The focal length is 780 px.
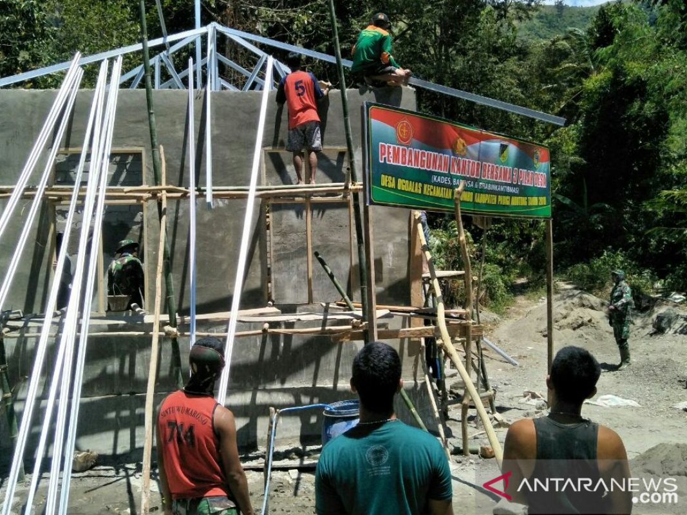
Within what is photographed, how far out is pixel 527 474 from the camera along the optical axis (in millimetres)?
3060

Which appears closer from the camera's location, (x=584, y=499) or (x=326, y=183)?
(x=584, y=499)

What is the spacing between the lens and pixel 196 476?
3969 mm

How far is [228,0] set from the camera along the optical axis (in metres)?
19.0

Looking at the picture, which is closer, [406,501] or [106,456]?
[406,501]

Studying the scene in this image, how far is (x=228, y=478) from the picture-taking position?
3.99m

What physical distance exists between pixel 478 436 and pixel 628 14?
19.0 m

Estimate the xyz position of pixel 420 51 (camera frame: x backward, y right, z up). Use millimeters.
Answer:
(-23042, 2280, 6091)

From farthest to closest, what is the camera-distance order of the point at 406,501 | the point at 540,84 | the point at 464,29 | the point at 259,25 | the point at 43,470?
the point at 540,84 > the point at 464,29 > the point at 259,25 > the point at 43,470 > the point at 406,501

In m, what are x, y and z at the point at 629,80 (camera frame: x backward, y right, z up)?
(-22.15, 8.10, 5.03)

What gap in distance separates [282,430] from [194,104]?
13.7ft

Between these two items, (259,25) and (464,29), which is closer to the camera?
(259,25)

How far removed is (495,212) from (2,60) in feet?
41.9

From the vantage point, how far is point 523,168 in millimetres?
8806

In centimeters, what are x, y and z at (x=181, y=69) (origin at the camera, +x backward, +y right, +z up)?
(-2139, -443, 515)

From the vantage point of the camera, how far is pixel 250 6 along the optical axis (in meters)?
18.2

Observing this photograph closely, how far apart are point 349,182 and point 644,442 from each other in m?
5.01

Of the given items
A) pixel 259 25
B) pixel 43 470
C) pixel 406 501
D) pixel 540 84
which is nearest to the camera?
pixel 406 501

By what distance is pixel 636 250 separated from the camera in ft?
71.5

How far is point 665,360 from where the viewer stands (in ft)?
46.5

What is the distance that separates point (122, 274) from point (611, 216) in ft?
57.3

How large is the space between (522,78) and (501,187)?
16.7m

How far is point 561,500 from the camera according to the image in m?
2.80
